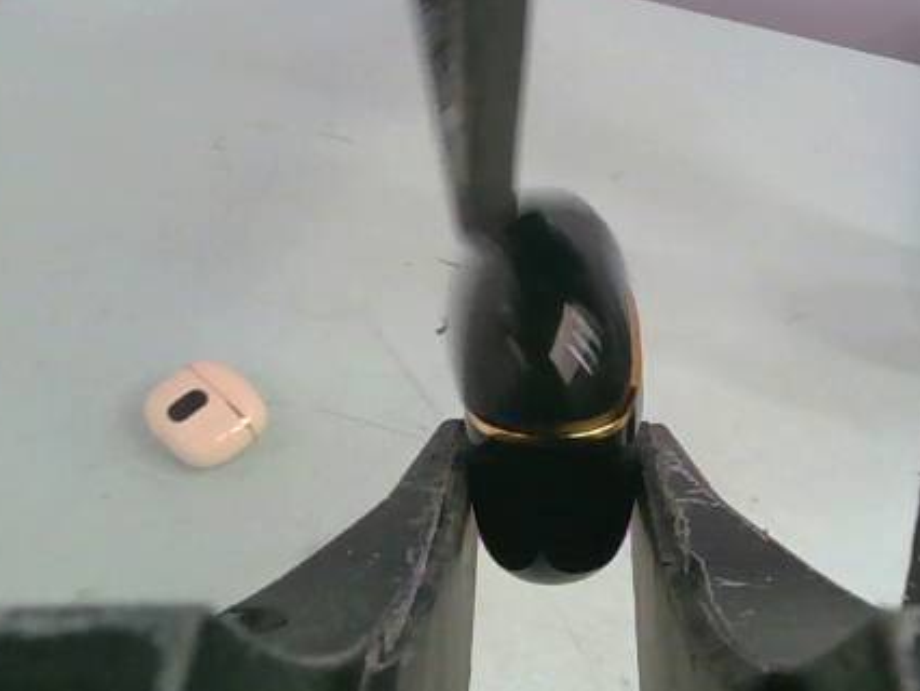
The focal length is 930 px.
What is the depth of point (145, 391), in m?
0.454
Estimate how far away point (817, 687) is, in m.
0.044
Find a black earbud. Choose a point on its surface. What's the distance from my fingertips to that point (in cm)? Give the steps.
Where the fingertips would meet: at (563, 438), depth: about 14.9 cm
Black earbud: at (543, 324), depth: about 11.4 cm
Ahead = object depth - fingertip depth = 11.4 - 14.9 = -3.5 cm
Right of the fingertips: about -0.2 cm
Down from the fingertips: about -1.8 cm
Total distance = sqrt(ahead^2 + right^2 + down^2) = sqrt((-3.5)^2 + (-0.2)^2 + (-1.8)^2) = 3.9 cm
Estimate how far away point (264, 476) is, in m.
0.425
